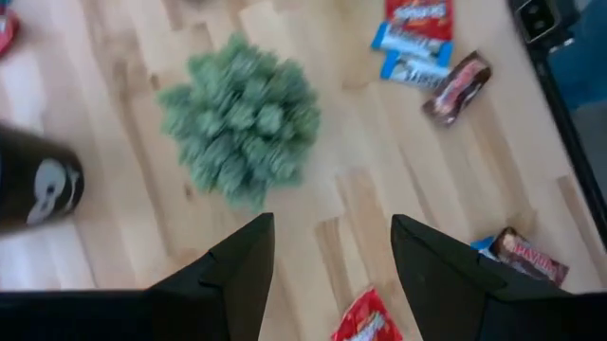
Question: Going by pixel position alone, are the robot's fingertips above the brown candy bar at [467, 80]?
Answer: No.

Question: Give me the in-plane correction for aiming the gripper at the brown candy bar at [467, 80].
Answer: Pointing the fingers straight at the brown candy bar at [467, 80] calls for a shift of 17.5 cm right and 3.7 cm up.

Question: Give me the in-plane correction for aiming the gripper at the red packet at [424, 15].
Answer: Pointing the fingers straight at the red packet at [424, 15] calls for a shift of 13.3 cm right and 11.0 cm up.

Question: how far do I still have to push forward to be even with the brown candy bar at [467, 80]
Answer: Ignoring sideways offset, the brown candy bar at [467, 80] is ahead of the fingertips along the approach axis by 27.4 cm.

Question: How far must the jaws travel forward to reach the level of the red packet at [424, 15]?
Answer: In the pointing direction, the distance still to close between the jaws and the red packet at [424, 15] is 31.9 cm.

